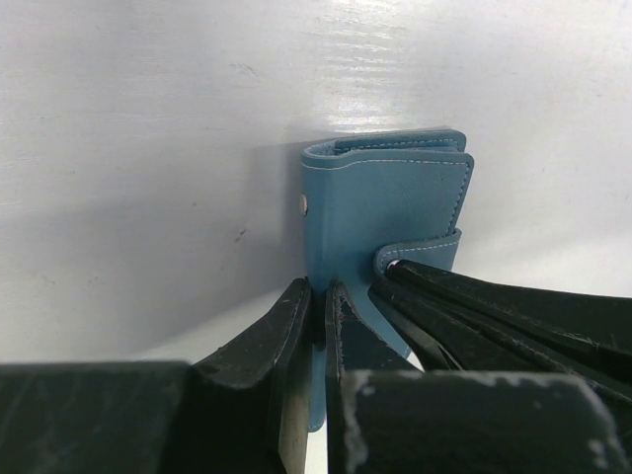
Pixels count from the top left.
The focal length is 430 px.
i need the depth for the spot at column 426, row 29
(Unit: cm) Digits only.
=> 13.9
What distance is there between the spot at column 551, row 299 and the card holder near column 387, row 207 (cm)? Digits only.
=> 6.0
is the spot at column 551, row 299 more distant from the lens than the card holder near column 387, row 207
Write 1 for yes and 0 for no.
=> 0
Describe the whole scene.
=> A blue folded item with light stitching and a small tab lies on a plain whitish surface. Black gripper parts reach in from the bottom and right edges, with the fingertips at the item. The rest of the surface is mostly empty, with a few small marks and soft shadows.
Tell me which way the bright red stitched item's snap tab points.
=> The stitched item is blue, not red.
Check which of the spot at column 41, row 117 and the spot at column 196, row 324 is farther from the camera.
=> spot at column 196, row 324
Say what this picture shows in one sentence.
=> A black gripper is at a blue, wallet-like item with pale stitching that rests on a light surface.
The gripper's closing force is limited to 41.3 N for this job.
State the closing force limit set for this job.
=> The closing force limit is 41.3 N.
